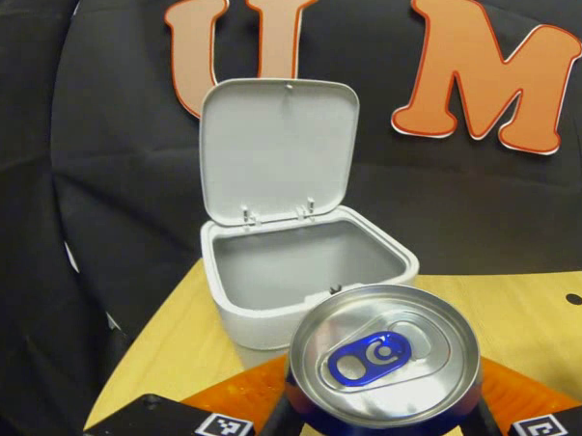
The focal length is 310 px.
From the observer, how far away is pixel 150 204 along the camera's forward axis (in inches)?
27.63

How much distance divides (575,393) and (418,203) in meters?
0.585

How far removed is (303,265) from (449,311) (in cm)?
42.5

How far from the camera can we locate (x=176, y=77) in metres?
0.550

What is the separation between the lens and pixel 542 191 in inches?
21.29

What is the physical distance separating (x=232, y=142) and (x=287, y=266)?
9.62 inches

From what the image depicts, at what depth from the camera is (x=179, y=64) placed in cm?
53.5

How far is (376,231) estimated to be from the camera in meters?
0.407

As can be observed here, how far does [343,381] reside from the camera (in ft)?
0.280

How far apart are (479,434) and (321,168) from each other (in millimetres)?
415

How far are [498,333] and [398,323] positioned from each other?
0.633m

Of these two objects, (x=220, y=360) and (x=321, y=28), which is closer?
(x=321, y=28)

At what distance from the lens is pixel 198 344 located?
58.5 centimetres

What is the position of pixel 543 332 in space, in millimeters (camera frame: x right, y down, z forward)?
(548, 309, 482)

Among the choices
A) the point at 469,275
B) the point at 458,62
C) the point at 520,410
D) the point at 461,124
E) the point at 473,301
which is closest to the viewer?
the point at 520,410

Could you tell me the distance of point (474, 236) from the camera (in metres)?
0.647

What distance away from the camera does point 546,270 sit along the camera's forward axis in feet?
2.211

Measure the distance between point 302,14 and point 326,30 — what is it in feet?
0.192

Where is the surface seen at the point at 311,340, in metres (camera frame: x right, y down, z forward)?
(0.005, 0.048, 0.100)

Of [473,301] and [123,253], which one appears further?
[123,253]

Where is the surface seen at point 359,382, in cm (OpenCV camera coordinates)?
(1.8, 5.9, 8.4)

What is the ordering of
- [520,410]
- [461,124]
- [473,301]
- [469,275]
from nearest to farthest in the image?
[520,410] → [461,124] → [473,301] → [469,275]

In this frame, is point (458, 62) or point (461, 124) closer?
point (458, 62)
